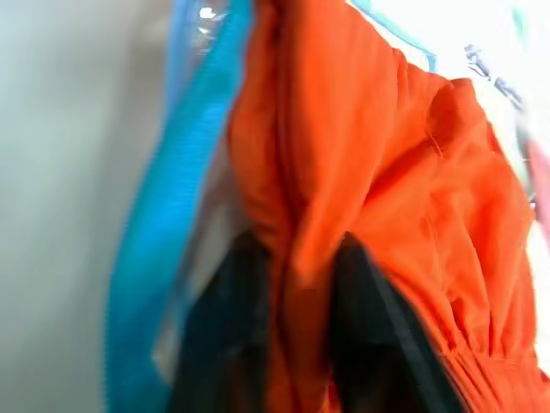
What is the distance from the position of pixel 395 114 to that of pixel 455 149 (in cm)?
3.8

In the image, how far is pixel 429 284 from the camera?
4.41 inches

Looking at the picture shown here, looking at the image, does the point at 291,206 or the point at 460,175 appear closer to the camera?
the point at 291,206

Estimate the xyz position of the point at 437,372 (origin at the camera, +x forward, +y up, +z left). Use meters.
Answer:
(0.059, -0.029, -0.029)

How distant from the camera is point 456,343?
11.9 cm

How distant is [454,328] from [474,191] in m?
0.062

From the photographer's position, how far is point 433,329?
0.113 metres

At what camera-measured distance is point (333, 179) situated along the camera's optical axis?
0.083m

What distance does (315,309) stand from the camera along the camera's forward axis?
0.243 ft

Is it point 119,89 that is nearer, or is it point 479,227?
point 119,89

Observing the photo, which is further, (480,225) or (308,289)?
(480,225)

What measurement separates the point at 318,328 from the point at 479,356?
0.302 feet

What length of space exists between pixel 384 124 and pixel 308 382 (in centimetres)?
7.7

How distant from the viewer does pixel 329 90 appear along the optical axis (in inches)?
3.35

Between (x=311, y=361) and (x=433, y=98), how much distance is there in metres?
0.118

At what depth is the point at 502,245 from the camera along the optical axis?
0.148m

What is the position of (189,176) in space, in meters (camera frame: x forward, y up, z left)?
(0.082, 0.007, 0.020)

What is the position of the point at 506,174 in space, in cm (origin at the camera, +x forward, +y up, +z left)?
(15.8, 1.5, -11.1)

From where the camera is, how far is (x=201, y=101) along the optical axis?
8.4cm

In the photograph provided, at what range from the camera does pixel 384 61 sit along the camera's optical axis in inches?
4.38

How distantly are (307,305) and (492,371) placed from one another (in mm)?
103
